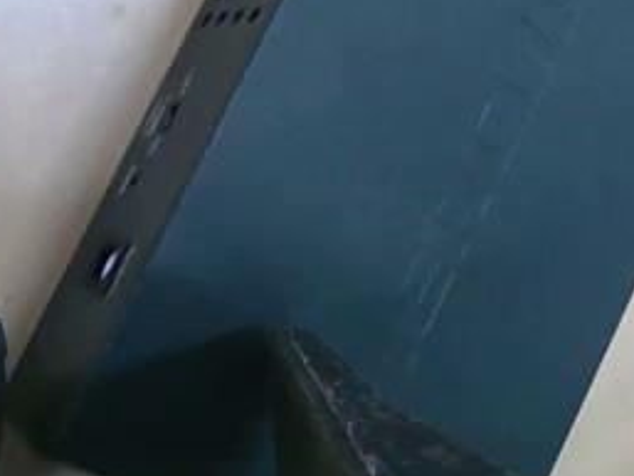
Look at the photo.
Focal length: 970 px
Which is nearer to us in this shot, the spot at [297, 418] or the spot at [85, 43]?
Answer:
the spot at [297, 418]
What's the z-distance of the spot at [489, 326] from the camera? Answer in meters.
Answer:
approx. 0.177 m
Of the spot at [164, 154] and the spot at [583, 225], which has the smaller depth?
Answer:
the spot at [164, 154]
Work out how far the spot at [351, 272] is from the camera's viewpoint. Answer in meters.
Answer:
approx. 0.158 m
